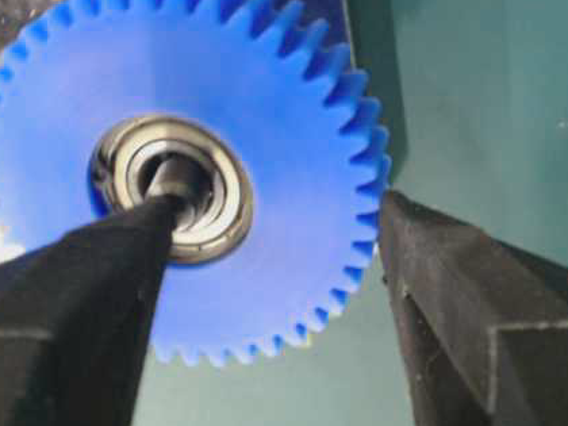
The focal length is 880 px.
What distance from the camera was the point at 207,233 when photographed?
17.1 cm

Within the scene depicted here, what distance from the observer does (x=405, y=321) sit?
0.453 ft

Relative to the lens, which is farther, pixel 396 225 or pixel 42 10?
pixel 42 10

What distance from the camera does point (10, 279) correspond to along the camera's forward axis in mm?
106

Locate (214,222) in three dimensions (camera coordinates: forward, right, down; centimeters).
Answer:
(16.9, -1.3, 0.2)

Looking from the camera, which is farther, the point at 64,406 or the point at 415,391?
the point at 415,391

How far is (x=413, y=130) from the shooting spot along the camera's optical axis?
24.4cm

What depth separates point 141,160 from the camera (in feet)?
0.541

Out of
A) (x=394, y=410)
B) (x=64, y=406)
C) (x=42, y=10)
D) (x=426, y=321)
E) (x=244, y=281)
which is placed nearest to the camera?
(x=64, y=406)

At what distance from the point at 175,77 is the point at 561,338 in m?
0.087

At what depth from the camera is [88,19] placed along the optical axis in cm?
15.2

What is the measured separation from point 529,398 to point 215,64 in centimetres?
8.6

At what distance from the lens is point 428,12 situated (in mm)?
227

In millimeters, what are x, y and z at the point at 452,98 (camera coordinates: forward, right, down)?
(238, 46, -31)

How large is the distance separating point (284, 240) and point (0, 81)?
6.1cm

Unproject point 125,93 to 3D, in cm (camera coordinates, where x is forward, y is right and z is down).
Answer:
(15.6, -2.8, -2.1)

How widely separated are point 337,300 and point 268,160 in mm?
32

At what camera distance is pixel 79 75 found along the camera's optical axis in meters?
0.157

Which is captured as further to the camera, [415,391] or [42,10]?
[42,10]

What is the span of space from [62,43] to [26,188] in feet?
0.103

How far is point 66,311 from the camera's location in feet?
0.322

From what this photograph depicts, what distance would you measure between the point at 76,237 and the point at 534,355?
6.7cm

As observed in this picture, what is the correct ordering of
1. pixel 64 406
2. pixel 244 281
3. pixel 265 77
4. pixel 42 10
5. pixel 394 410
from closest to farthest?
pixel 64 406
pixel 265 77
pixel 244 281
pixel 42 10
pixel 394 410
